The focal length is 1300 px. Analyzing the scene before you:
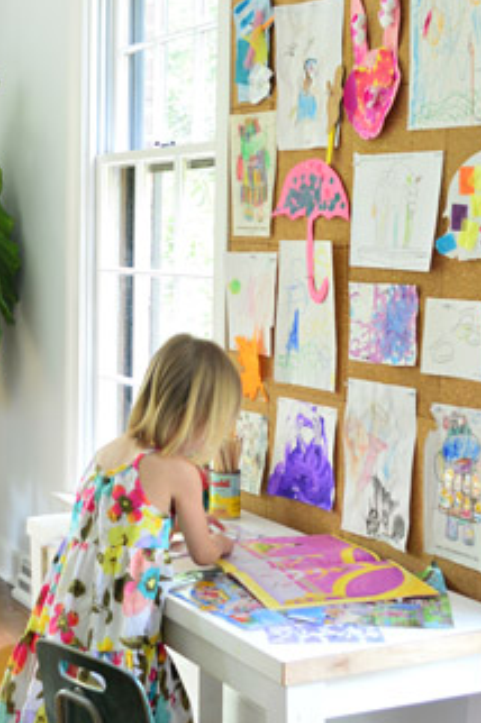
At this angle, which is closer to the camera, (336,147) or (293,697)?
(293,697)

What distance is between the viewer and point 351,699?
2.21m

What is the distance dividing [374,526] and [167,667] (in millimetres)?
586

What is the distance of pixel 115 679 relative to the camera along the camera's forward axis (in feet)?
6.84

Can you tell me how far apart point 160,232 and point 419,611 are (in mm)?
1865

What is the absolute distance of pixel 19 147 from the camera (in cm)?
480

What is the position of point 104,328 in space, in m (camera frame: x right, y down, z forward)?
(-0.45, -0.11, 4.26)

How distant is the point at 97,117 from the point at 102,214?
0.31m

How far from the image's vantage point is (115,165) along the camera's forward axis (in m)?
4.11

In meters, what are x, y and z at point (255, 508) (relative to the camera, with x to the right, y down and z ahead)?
(0.04, 0.37, 3.29)

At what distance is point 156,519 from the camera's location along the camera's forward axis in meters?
2.43

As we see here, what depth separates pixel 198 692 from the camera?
10.9 feet

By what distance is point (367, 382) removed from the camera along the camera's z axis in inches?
112

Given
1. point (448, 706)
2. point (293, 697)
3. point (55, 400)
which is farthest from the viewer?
point (55, 400)

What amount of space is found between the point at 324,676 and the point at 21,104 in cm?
315

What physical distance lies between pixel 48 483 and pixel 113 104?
136cm

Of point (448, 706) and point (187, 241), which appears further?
point (187, 241)

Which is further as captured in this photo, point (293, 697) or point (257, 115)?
point (257, 115)

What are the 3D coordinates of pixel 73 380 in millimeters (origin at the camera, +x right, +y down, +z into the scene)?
(-563, 64, 4352)

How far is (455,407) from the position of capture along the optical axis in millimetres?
2596

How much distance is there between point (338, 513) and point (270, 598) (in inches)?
23.1

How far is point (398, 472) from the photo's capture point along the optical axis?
2.76 metres

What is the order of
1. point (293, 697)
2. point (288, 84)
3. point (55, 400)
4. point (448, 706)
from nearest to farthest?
point (293, 697) < point (448, 706) < point (288, 84) < point (55, 400)
